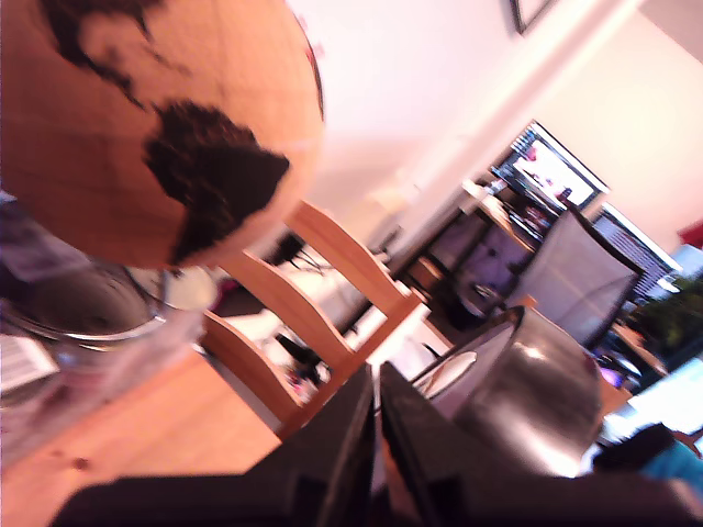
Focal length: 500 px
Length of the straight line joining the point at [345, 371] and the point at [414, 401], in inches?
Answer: 29.1 in
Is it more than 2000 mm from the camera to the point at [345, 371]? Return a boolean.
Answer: false
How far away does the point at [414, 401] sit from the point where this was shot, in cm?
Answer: 10.6 cm
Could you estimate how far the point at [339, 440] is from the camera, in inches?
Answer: 3.5 in
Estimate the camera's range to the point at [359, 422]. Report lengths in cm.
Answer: 10.0 cm
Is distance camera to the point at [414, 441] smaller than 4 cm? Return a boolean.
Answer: false
